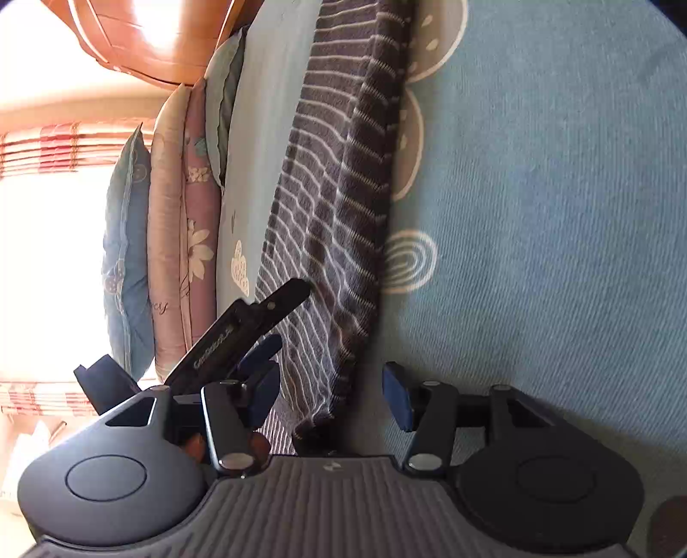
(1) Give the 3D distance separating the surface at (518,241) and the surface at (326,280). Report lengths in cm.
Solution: 14.5 cm.
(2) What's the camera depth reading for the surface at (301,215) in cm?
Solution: 26.0 cm.
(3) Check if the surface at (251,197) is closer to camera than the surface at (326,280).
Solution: No.
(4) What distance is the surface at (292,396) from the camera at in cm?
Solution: 28.5 cm.
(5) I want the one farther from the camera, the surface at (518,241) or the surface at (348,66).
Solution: The surface at (348,66).
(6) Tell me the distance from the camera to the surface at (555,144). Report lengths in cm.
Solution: 7.5 cm.
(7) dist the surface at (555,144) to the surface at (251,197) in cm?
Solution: 39.5 cm.
